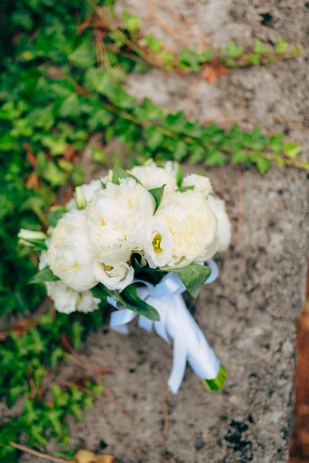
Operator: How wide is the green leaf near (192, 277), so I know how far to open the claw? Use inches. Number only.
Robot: 1.4
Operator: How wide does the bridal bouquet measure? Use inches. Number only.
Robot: 8.9
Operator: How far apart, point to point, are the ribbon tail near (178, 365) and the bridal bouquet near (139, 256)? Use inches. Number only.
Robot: 7.3
